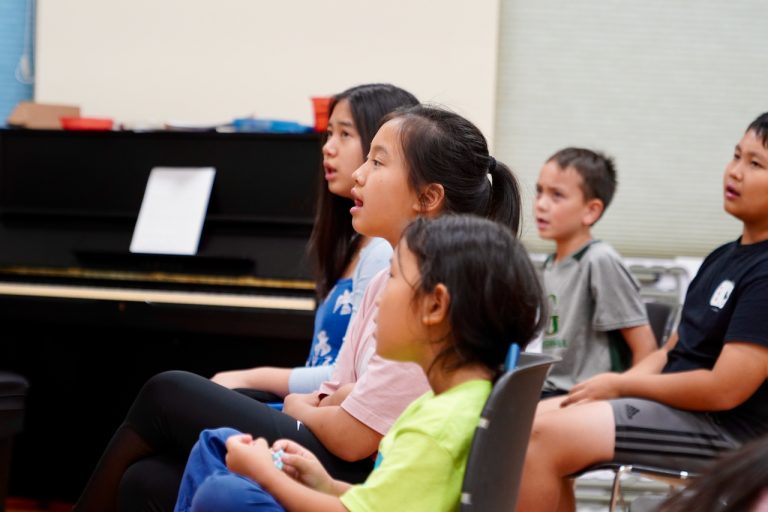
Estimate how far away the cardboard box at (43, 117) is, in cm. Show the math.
Edge pixels: (12, 111), (79, 116)
Physical span ≈ 26.0 cm
Apparent span = √((79 − 12)² + (116 − 111)²) = 67 px
Focal length ≈ 1980 px
Distance = focal length × physical span ÷ apparent span = 1980 × 26.0 ÷ 67 = 768.4 cm
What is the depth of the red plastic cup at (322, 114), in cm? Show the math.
Edge pixels: (321, 96), (321, 132)
Physical span ≈ 12.4 cm
Apparent span = 132 − 96 = 36 px
Distance = focal length × physical span ÷ apparent span = 1980 × 12.4 ÷ 36 = 682.0 cm
